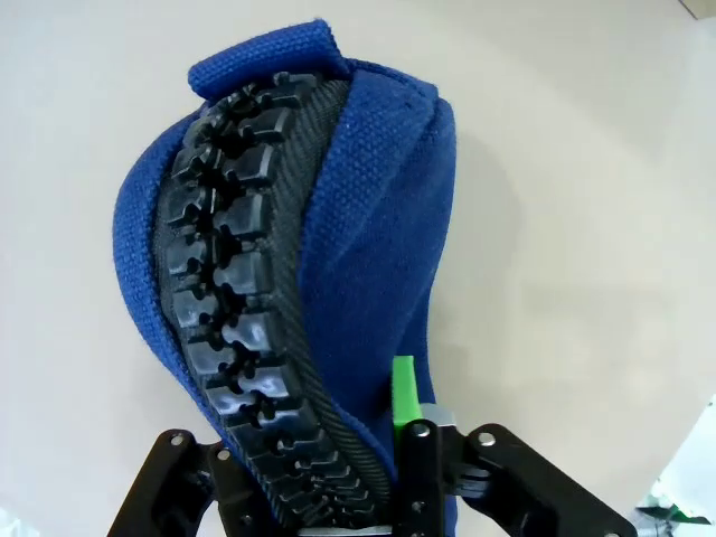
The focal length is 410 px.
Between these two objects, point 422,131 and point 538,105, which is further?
point 538,105

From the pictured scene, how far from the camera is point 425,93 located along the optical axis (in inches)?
3.30

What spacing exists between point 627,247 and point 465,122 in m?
0.103

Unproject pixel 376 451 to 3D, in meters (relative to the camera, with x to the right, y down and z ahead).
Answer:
(0.004, 0.039, 0.084)

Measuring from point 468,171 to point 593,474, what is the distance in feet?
0.692

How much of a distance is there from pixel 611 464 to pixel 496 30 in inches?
10.23

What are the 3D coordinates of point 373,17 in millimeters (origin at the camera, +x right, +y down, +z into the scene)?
(5, -96, 131)

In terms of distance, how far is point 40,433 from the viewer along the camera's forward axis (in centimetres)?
16.2

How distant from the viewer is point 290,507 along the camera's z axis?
7.8cm

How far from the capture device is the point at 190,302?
2.54 inches

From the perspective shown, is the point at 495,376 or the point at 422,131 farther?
the point at 495,376

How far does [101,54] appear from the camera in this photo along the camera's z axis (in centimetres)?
12.2

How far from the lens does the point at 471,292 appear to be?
16.4cm

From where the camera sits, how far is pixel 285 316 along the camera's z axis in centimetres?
6.6

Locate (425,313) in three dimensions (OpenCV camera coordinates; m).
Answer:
(0.024, 0.014, 0.144)

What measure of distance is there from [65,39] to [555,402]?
28.8 centimetres

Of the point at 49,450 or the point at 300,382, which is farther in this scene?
the point at 49,450

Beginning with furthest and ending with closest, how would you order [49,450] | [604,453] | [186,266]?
[604,453] → [49,450] → [186,266]

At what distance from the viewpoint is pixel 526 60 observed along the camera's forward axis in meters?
0.140

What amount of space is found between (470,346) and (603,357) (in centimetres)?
8.2

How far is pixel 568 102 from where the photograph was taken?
146 millimetres

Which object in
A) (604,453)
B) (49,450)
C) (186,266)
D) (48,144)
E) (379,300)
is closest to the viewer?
(186,266)

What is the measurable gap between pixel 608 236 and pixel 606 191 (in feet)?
0.069
